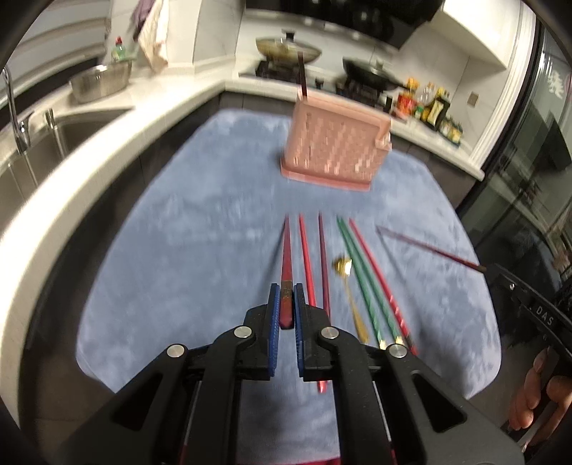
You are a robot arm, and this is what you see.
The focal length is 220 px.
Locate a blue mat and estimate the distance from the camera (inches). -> (179, 272), 9 inches
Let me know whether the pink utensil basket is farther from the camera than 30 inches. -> No.
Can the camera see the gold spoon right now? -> Yes.
